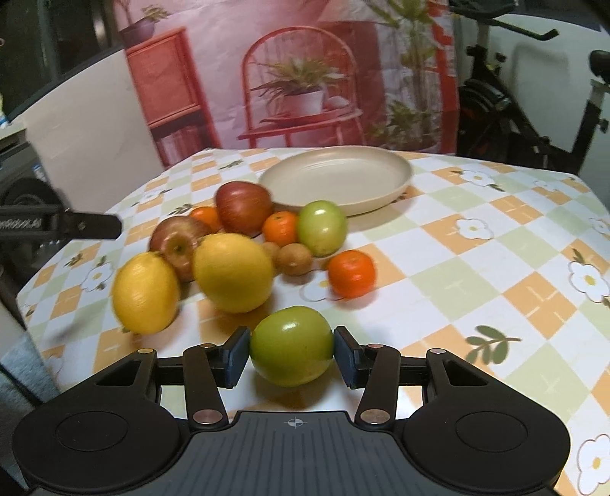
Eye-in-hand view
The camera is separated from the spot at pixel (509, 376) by 129 millimeters.
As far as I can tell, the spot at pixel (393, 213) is 290 millimeters from the camera.
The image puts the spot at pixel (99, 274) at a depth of 315 millimeters.
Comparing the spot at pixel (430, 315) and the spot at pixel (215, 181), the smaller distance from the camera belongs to the spot at pixel (430, 315).
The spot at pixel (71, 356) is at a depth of 211 millimeters.
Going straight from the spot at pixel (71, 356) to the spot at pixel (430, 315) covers 326 millimeters.
